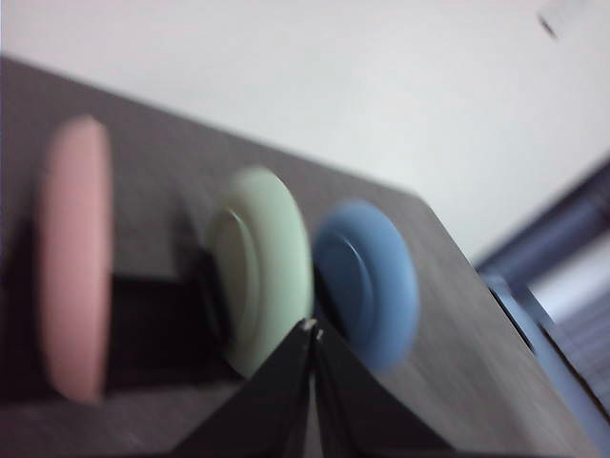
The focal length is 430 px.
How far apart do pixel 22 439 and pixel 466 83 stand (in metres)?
0.976

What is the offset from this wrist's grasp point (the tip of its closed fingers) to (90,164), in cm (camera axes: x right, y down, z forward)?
(-13.0, -6.7, 12.8)

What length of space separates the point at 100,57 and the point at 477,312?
82.9 cm

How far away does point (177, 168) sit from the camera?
0.628 meters

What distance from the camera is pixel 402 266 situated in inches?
16.13

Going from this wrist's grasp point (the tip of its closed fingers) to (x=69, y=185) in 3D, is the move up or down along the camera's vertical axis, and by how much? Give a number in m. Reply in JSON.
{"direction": "up", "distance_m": 0.054}

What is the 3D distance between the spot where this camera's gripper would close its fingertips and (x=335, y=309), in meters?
0.372

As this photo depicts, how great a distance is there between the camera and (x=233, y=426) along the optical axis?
74 millimetres

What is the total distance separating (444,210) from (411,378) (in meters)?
0.812

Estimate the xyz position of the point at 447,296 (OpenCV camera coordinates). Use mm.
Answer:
(274, 136, 879)

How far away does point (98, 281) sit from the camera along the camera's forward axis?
0.241 meters

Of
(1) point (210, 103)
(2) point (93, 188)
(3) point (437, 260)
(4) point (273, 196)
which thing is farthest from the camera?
(3) point (437, 260)

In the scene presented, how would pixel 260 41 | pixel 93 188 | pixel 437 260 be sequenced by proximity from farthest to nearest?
pixel 437 260
pixel 260 41
pixel 93 188

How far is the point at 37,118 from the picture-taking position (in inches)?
20.80

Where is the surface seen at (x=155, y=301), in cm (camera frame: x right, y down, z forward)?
(-16.0, 7.3, 44.3)

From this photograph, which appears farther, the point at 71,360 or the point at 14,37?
the point at 14,37

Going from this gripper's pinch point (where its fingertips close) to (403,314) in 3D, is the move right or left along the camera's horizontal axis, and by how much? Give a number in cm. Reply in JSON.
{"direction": "right", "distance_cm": 8.5}

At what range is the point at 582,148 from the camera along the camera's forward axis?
4.596 feet

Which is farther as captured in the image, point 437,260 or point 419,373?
point 437,260

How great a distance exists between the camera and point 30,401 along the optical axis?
12.63 inches

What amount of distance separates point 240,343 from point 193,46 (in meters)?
0.493

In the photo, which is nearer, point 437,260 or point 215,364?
point 215,364

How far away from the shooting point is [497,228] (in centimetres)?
159.6

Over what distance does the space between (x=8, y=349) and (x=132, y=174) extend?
0.283 metres

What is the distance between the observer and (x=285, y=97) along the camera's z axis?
0.797 metres

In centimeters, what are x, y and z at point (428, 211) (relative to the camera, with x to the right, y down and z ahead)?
(31.2, -4.8, 116.6)

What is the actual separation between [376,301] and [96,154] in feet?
0.900
